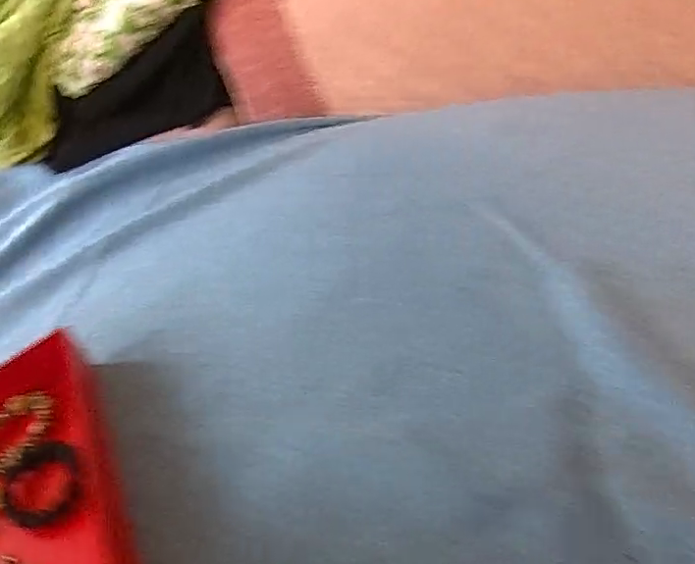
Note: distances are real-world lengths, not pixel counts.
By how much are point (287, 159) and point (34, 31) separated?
0.369m

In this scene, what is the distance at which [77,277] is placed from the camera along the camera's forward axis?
0.456 meters

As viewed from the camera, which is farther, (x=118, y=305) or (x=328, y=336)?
(x=118, y=305)

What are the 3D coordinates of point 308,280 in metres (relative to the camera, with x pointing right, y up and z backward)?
(-0.022, 0.001, -0.354)

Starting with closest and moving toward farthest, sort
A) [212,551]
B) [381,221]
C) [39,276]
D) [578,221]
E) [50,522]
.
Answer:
[212,551]
[50,522]
[578,221]
[381,221]
[39,276]

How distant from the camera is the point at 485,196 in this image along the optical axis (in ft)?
1.225

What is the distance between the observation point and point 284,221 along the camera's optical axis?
42.3 centimetres

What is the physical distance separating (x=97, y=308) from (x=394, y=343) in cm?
23.2

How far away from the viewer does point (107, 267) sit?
0.456 metres

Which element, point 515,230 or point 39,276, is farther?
point 39,276

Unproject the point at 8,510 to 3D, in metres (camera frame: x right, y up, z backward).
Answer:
(-0.173, -0.111, -0.256)

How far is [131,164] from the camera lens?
0.558m

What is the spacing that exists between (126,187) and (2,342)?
0.197 metres

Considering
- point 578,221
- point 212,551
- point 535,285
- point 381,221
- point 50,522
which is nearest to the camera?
point 212,551

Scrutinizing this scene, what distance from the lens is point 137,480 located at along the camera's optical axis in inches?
10.41

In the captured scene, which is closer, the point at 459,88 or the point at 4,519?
the point at 4,519

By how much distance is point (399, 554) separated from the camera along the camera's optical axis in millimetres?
200

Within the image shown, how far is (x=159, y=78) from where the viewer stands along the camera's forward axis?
0.632m

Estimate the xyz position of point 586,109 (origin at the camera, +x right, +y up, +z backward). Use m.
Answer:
(0.192, 0.147, -0.445)

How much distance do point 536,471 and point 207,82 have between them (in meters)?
0.562

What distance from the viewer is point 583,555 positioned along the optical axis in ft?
0.592

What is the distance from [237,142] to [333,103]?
99mm

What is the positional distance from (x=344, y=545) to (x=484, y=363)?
0.340 ft
